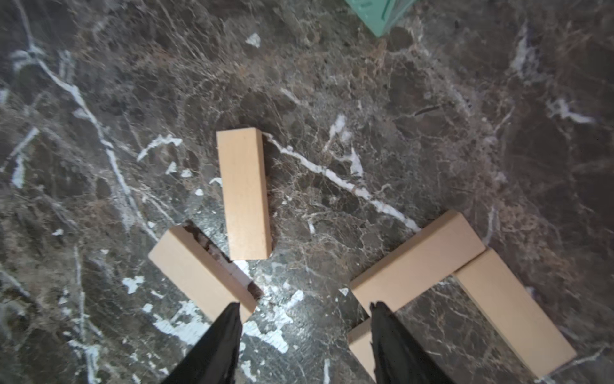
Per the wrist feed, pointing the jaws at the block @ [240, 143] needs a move up.
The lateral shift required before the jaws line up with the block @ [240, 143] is 47 mm to the left.
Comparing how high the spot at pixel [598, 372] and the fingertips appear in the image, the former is lower.
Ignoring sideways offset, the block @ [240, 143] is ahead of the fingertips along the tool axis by 88 mm.
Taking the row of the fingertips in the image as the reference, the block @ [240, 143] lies above it.
